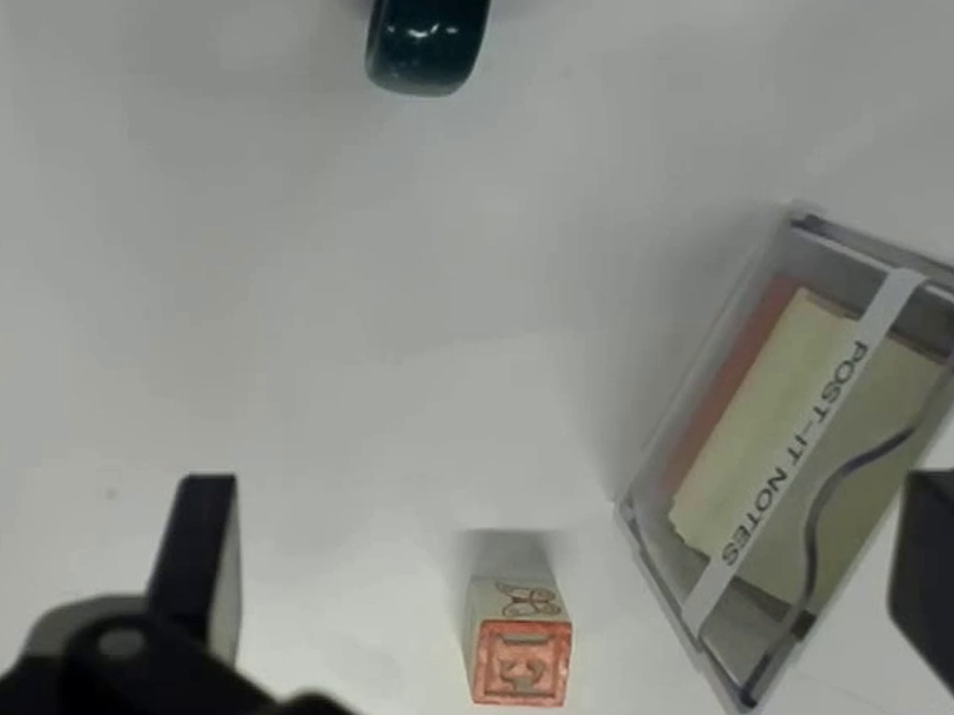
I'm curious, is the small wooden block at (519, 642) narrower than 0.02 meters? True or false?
false
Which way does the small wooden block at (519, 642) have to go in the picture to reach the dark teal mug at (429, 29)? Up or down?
up
